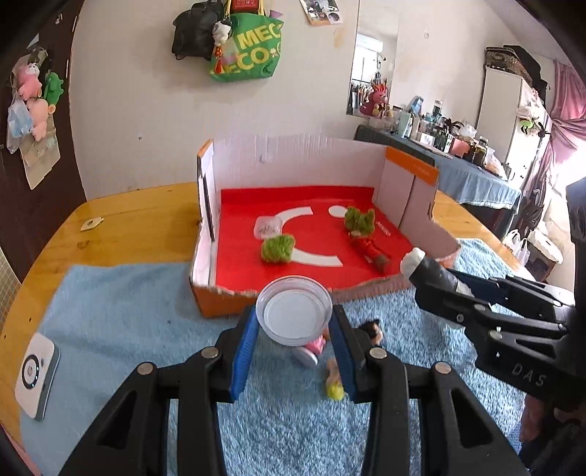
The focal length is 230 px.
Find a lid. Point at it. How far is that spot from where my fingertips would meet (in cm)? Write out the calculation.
Where the fingertips would meet: pixel (293, 312), depth ≈ 13.1 cm
Lid: pixel (293, 306), depth ≈ 12.5 cm
Ahead = object depth − fingertip depth = 12.5 − 13.1 = -0.6 cm
Right of the fingertips ≈ 0.0 cm
Down from the fingertips ≈ -0.5 cm
Distance = √(ahead² + right² + down²) = √((-0.6)² + 0.0² + (-0.5)²) = 0.8 cm
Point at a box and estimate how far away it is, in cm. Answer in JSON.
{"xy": [403, 182], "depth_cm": 29.7}
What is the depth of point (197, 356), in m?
0.074
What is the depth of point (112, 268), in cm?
21.2
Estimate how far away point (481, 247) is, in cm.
30.9
